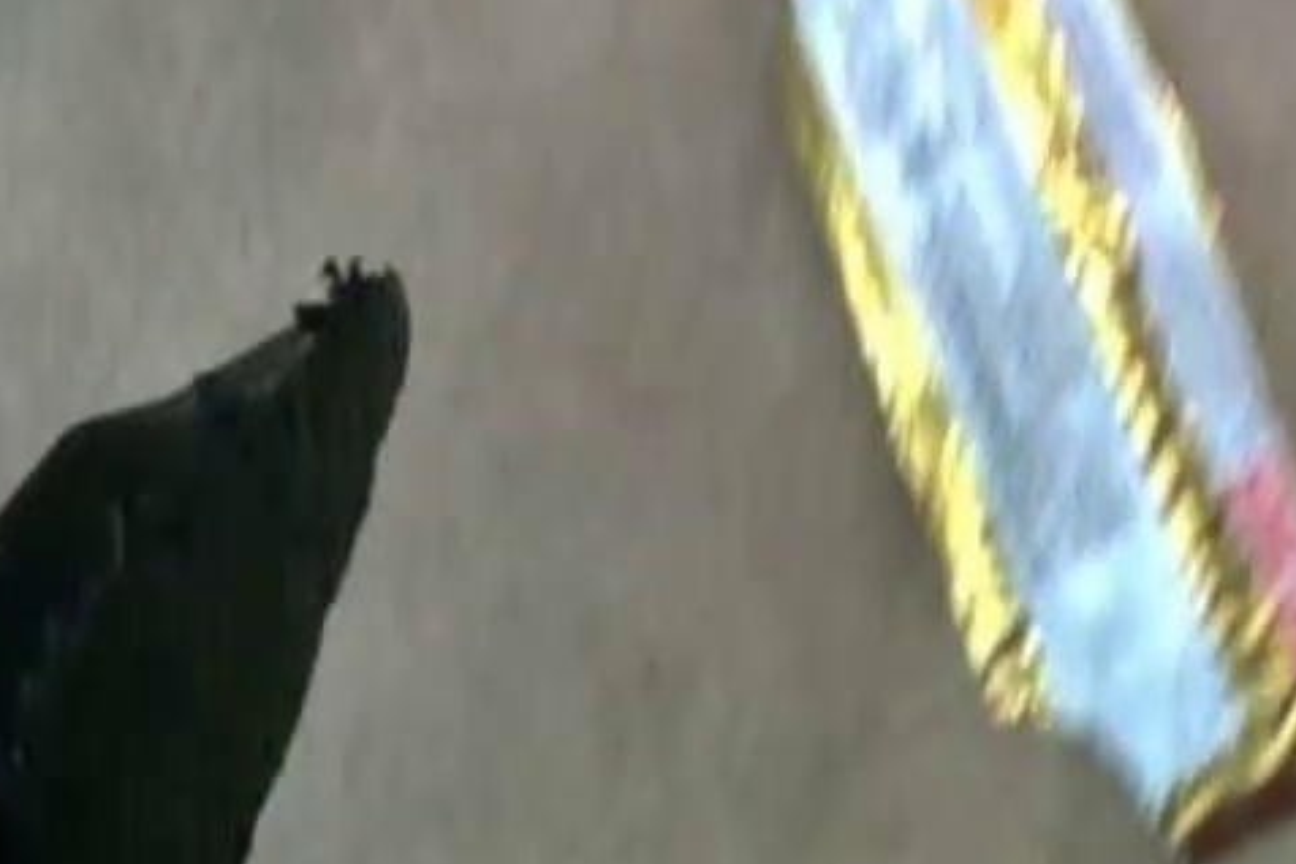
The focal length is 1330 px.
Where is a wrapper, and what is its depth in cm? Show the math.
Position in the image: (1063, 403)
Opposite edges: (848, 311), (1204, 176)
Size in pixels = √((1204 - 848)² + (311 - 176)²) = 381 px
Real size ≈ 7.5 cm
Distance from the camera = focal length × real size / size in pixels = 1330 × 7.5 / 381 = 26.2 cm
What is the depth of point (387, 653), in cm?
29.2
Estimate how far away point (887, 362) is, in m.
0.272
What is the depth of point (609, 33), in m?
0.309
